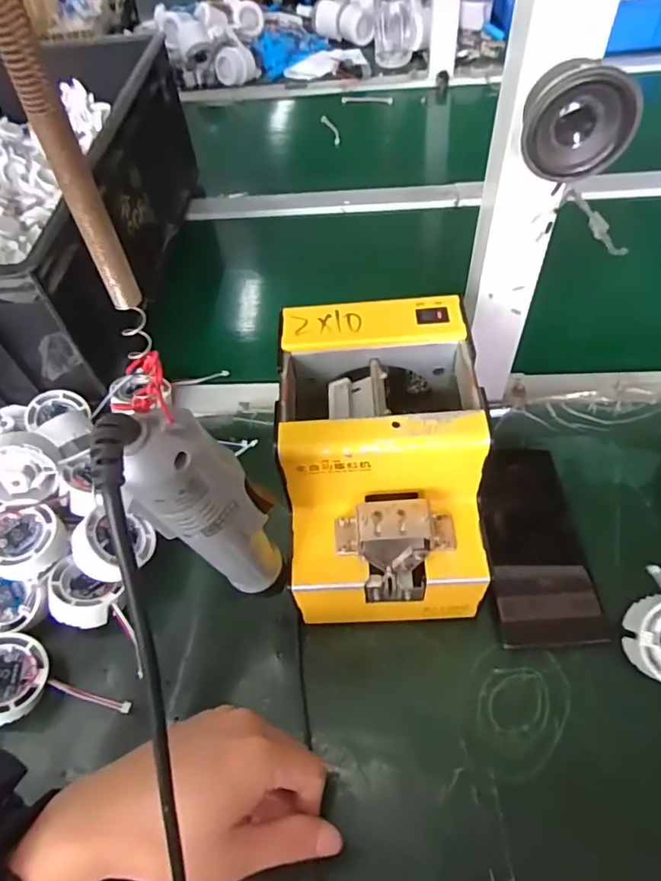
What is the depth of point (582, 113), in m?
0.27
